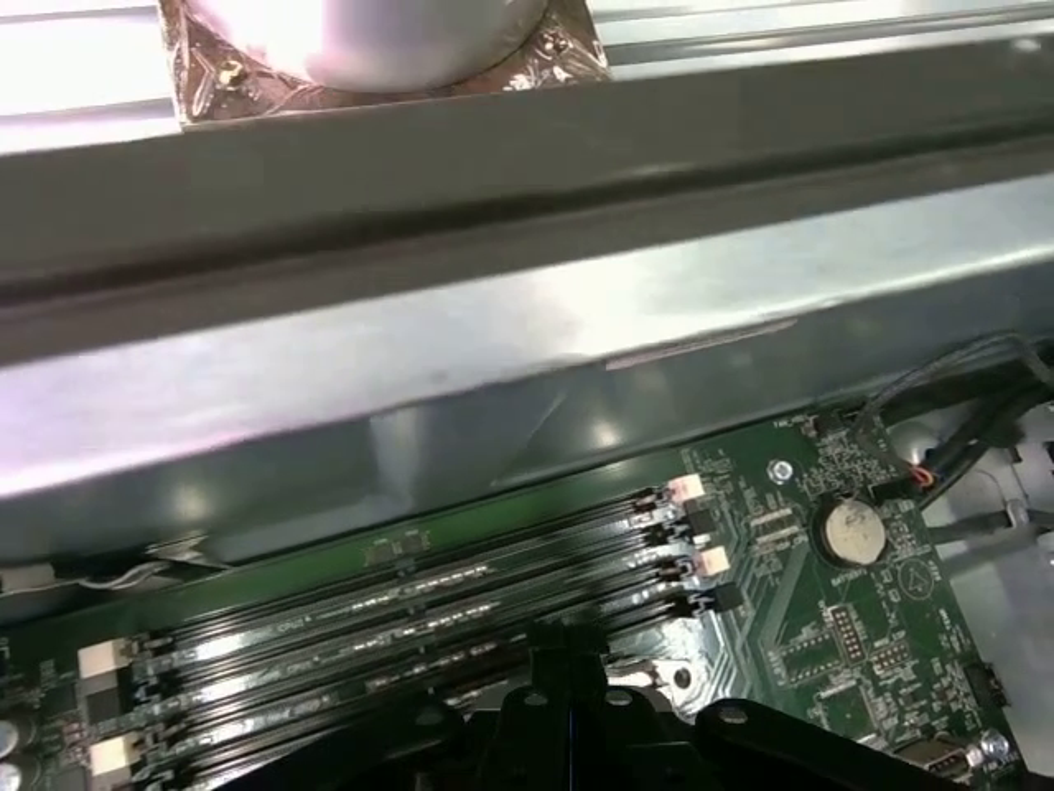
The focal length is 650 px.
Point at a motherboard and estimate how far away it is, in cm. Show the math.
Pixel: (748, 559)
Edge pixels: (105, 603), (953, 599)
Size in the image = sqrt((953 - 105)^2 + (603 - 599)^2) = 848 px
Real size ≈ 24.7 cm
Depth = focal length * real size / size in the image = 650 * 24.7 / 848 = 18.9 cm
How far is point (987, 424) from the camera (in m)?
0.231
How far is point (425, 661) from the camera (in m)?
0.173
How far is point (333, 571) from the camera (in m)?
0.175
